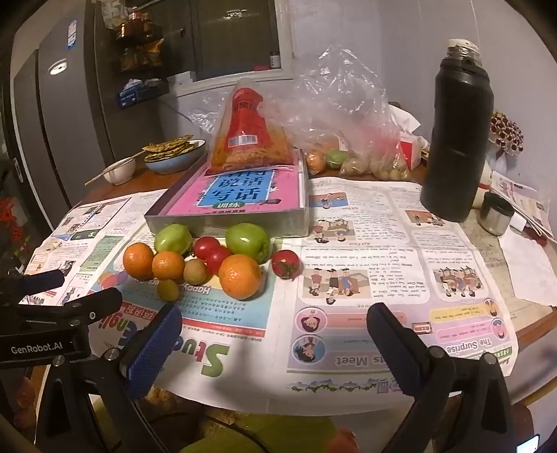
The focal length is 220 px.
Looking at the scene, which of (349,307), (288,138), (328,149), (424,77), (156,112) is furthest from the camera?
(156,112)

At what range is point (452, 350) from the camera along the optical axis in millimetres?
129

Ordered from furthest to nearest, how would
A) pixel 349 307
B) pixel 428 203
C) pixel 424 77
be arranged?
pixel 424 77 > pixel 428 203 > pixel 349 307

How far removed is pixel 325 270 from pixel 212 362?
0.14 meters

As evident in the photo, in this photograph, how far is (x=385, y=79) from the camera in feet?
3.64

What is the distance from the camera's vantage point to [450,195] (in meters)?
0.27

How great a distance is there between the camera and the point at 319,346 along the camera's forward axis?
0.16 m

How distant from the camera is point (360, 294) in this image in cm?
19.8

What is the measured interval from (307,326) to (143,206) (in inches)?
15.31

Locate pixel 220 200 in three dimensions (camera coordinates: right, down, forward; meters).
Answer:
(-0.094, -0.042, 0.351)

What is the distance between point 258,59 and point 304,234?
141.8cm

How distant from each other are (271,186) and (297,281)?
201 mm

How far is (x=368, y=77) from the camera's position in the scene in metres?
0.33

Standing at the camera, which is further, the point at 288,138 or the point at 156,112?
the point at 156,112

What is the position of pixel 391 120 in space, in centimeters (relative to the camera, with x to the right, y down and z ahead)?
(20.3, -19.3, 33.1)

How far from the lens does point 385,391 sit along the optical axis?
0.385 ft

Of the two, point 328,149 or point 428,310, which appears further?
point 328,149

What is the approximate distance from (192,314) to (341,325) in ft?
0.46

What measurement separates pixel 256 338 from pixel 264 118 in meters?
0.44

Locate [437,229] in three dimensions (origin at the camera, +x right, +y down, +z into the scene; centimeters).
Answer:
(23.8, 0.0, 27.0)

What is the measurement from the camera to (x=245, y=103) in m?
0.43

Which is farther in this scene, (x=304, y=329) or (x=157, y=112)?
(x=157, y=112)

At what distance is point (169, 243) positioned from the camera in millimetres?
235
